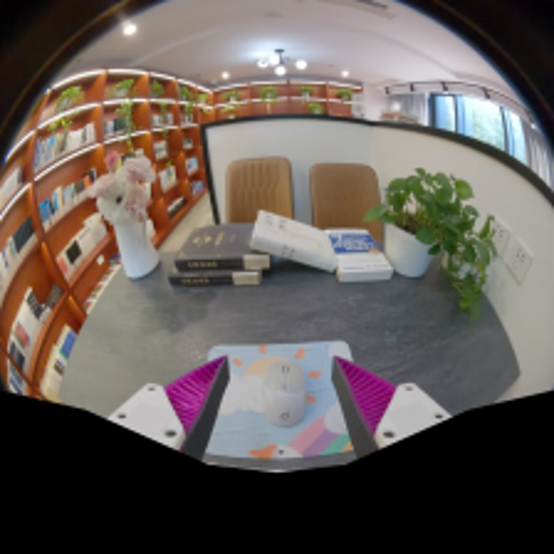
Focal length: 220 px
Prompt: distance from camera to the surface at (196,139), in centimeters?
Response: It's roughly 323.9 centimeters from the lens.

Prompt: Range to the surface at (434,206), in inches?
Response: Somewhere near 11.5 inches.

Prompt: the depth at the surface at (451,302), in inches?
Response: The camera is 16.1 inches from the surface at (451,302).

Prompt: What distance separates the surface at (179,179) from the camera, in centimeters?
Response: About 281.0 centimeters from the camera.

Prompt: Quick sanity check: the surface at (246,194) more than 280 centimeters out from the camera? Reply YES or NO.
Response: NO

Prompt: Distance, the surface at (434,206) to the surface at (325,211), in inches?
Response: Just about 30.4 inches.

